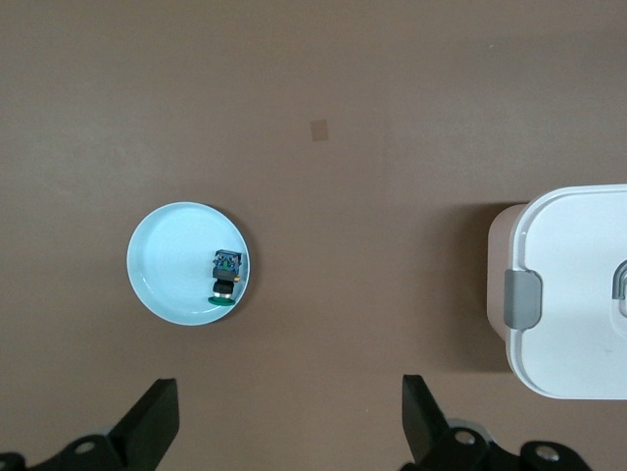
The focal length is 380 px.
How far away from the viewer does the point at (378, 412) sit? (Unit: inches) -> 23.2 inches
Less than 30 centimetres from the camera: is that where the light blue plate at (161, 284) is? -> no
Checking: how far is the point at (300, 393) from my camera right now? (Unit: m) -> 0.593 metres
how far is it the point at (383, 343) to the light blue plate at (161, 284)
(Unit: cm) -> 35.1 centimetres
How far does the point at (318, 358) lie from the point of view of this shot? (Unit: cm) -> 58.5 centimetres
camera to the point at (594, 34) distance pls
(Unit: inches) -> 20.2 inches
